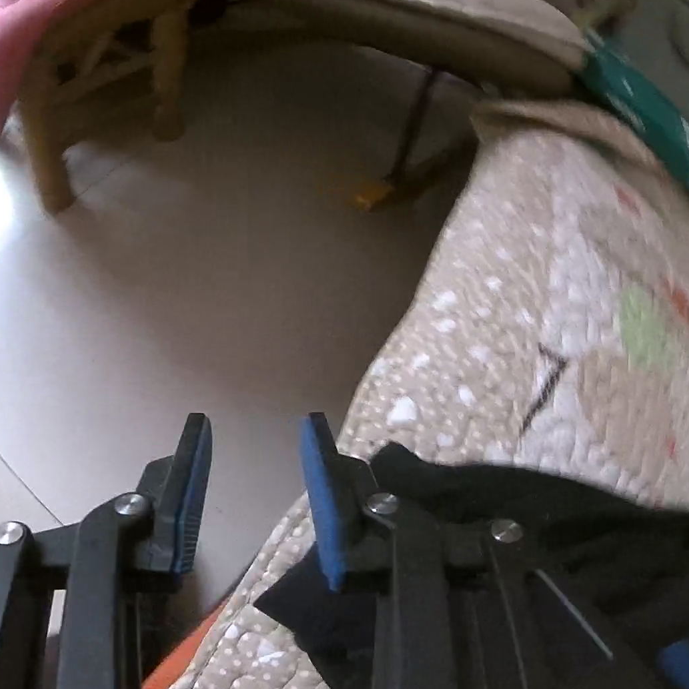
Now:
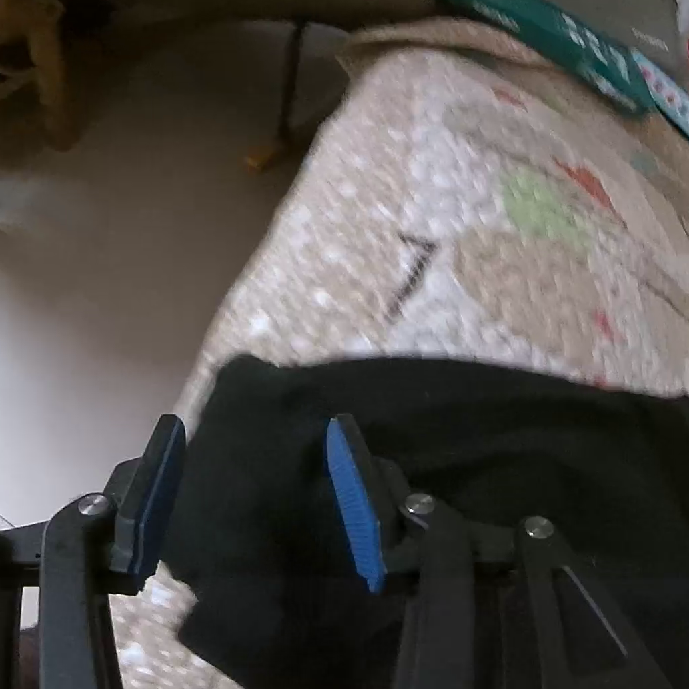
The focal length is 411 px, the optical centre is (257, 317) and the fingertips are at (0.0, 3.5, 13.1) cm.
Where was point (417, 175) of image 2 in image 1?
[556, 282]
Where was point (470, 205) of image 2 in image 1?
[596, 323]
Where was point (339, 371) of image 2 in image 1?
[475, 473]
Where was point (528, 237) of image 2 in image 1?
[633, 361]
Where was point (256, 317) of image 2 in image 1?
[400, 401]
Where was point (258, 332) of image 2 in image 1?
[402, 418]
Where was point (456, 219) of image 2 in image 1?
[584, 337]
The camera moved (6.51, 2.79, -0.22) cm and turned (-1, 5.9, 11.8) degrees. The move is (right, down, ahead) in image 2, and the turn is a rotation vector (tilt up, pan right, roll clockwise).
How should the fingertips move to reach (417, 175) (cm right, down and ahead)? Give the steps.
In image 1: (556, 282)
Lens distortion: too large to triangulate
Estimated depth: about 25.1 cm
Right of the camera: about 10.8 cm
Down from the camera: about -9.7 cm
From the fingertips = (right, down, depth) - fingertips = (10.8, -9.7, 25.1) - (0.0, 3.5, 13.1) = (10.8, -13.2, 12.0) cm
Between the fingers? no
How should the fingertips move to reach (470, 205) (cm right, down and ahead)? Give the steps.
In image 1: (596, 323)
Lens distortion: too large to triangulate
Estimated depth: about 23.5 cm
Right of the camera: about 13.9 cm
Down from the camera: about -7.4 cm
From the fingertips = (right, down, depth) - fingertips = (13.9, -7.4, 23.5) - (0.0, 3.5, 13.1) = (13.9, -10.9, 10.4) cm
Between the fingers? no
